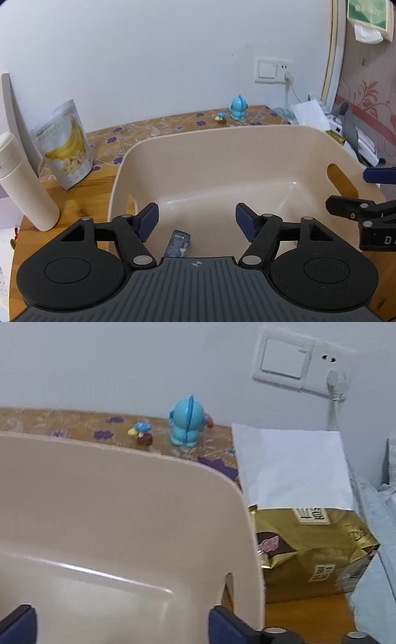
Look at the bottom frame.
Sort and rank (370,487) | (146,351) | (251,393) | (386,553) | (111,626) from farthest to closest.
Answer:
(251,393) > (146,351) > (370,487) > (386,553) > (111,626)

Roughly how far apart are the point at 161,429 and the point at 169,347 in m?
0.126

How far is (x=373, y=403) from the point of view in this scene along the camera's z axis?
2.013 ft

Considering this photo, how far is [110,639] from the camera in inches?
9.90

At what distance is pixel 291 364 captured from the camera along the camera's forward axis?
1.843ft

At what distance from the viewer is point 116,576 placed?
0.968 ft

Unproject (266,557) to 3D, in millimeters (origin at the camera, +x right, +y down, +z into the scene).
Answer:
(54, 55, 281)

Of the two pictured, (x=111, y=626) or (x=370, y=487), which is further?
(x=370, y=487)

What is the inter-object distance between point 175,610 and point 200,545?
59mm

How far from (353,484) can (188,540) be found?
1.017 feet

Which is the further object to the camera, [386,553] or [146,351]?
[146,351]

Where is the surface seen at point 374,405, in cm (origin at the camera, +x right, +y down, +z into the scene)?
(32.4, -14.6, 61.5)

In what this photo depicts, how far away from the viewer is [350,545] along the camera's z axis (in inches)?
12.13

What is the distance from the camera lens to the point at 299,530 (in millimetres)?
300

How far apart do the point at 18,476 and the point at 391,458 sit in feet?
2.079

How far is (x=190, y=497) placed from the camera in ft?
0.850

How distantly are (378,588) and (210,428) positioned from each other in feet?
1.132

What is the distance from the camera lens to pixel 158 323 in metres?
0.515

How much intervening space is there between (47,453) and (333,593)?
0.928 feet

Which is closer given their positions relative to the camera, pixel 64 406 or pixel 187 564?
pixel 187 564

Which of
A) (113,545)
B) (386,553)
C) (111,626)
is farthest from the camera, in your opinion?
(386,553)

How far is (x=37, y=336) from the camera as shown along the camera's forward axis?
499 mm

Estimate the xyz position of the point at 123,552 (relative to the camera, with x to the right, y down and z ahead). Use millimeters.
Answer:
(-59, 55, 288)
